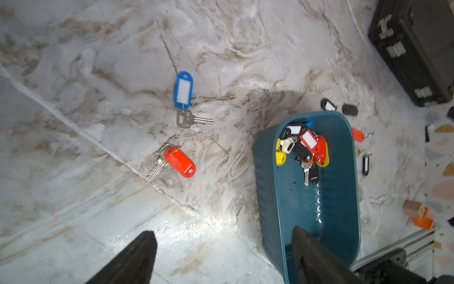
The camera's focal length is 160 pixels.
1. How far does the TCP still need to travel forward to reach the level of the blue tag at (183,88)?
roughly 16 cm
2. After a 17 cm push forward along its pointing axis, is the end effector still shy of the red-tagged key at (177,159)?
no
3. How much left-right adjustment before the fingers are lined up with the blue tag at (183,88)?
left by 5 cm
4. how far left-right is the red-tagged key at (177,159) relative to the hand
left by 6 cm
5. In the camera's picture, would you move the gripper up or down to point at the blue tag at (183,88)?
up
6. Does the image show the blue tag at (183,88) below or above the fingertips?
above
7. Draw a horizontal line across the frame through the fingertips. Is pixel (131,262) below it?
yes
